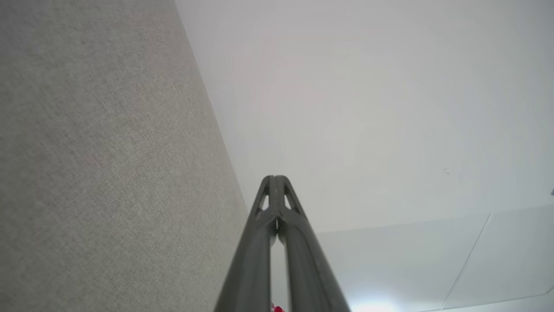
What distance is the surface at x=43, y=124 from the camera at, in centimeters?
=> 12.2cm.
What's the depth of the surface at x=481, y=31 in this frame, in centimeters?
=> 41.3cm.
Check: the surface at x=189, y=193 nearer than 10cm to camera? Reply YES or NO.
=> NO.
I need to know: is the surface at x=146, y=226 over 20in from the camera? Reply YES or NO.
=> NO.
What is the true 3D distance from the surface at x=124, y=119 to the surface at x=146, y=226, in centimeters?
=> 9.6cm.
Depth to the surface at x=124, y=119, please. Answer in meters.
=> 0.181m.
